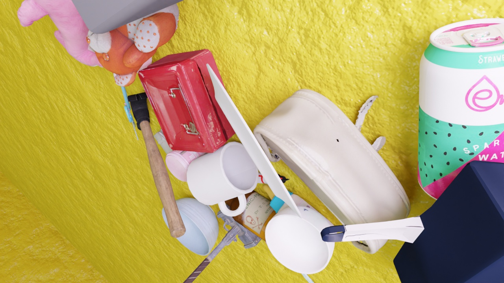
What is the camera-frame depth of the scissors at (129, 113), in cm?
78.2
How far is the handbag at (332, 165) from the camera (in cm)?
49.1
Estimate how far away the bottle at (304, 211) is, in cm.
61.6
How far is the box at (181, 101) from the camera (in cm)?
60.4
